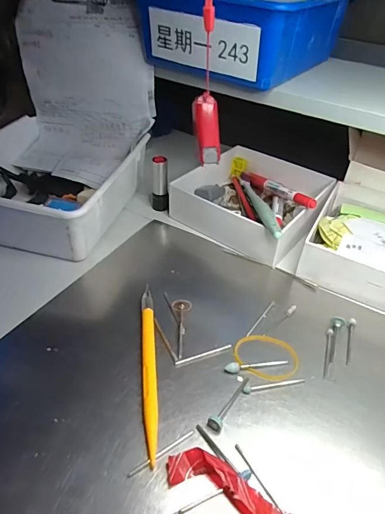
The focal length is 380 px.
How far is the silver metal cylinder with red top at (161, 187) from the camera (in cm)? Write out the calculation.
Edge pixels: (160, 155), (160, 211)
True size across the line of sight ≈ 6.0 cm
Size in the image = 211 − 155 = 56 px
Distance = focal length × true size ÷ size in the image = 380 × 6.0 ÷ 56 = 40.7 cm
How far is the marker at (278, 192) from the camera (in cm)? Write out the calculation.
Edge pixels: (241, 174), (316, 205)
True size across the line of sight ≈ 8.8 cm
Size in the image = √((316 − 241)² + (205 − 174)²) = 81 px
Distance = focal length × true size ÷ size in the image = 380 × 8.8 ÷ 81 = 41.3 cm
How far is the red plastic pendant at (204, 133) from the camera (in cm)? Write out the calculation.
Edge pixels: (204, 92), (209, 164)
True size across the line of sight ≈ 5.0 cm
Size in the image = √((209 − 204)² + (164 − 92)²) = 72 px
Distance = focal length × true size ÷ size in the image = 380 × 5.0 ÷ 72 = 26.4 cm
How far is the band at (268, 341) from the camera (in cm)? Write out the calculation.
Edge pixels: (233, 346), (298, 368)
True size across the line of sight ≈ 5.1 cm
Size in the image = √((298 − 233)² + (368 − 346)²) = 69 px
Distance = focal length × true size ÷ size in the image = 380 × 5.1 ÷ 69 = 28.1 cm
